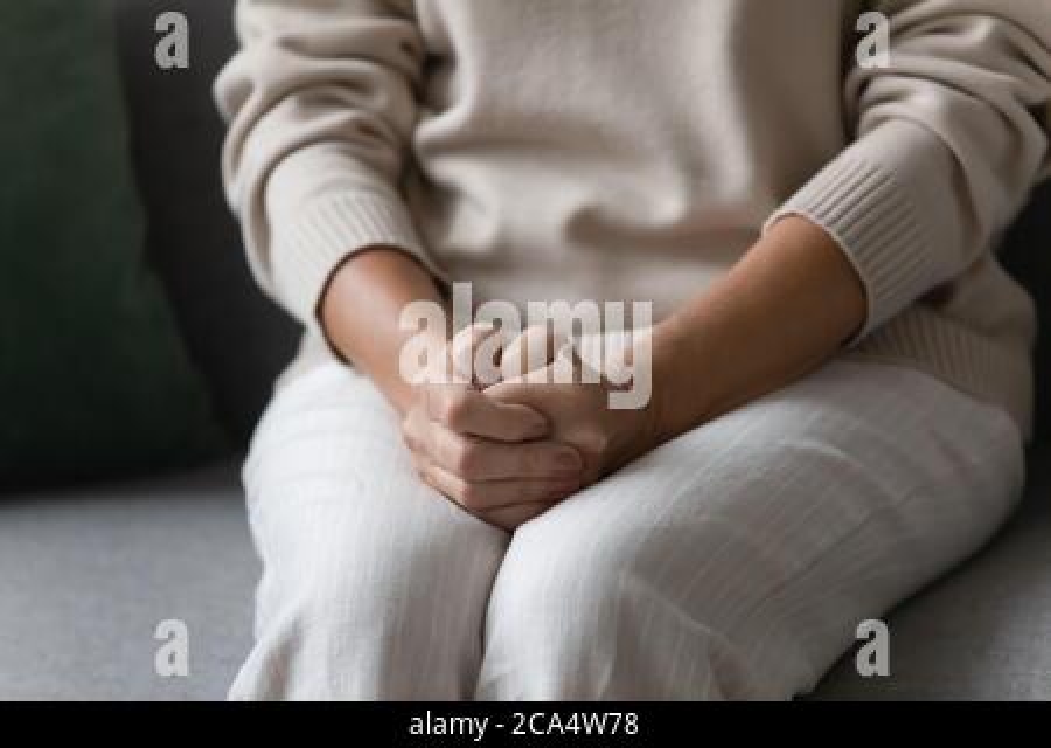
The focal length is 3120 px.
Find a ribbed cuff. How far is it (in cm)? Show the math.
Pixel: (872, 225)
Endpoints: (841, 155), (905, 307)
Size in the image = √((905 − 841)² + (307 − 155)²) = 165 px
Actual size ≈ 9.5 cm
Depth = focal length × actual size / size in the image = 3120 × 9.5 / 165 = 179.6 cm
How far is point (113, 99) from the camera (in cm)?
209.9
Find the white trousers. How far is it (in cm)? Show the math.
Pixel: (617, 550)
Endpoints: (260, 592), (1017, 494)
Size in the image = √((1017 − 260)² + (592 − 494)²) = 763 px
Actual size ≈ 40.8 cm
Depth = focal length × actual size / size in the image = 3120 × 40.8 / 763 = 166.8 cm
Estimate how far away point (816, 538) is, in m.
1.701
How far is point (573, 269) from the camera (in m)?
1.887
